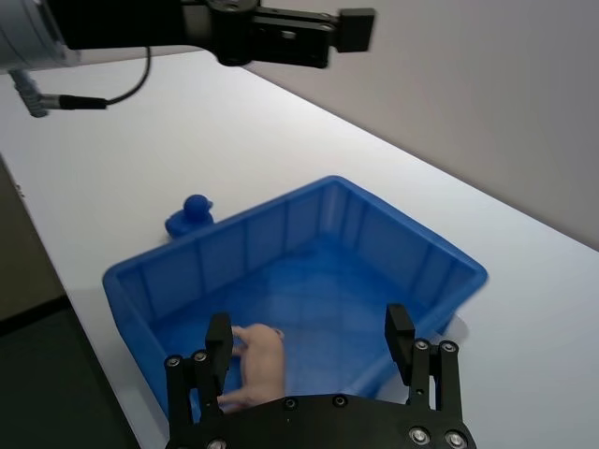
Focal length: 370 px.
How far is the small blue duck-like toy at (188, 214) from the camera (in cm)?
37.7
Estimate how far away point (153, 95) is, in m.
0.67
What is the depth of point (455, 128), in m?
0.52
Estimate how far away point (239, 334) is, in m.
0.28
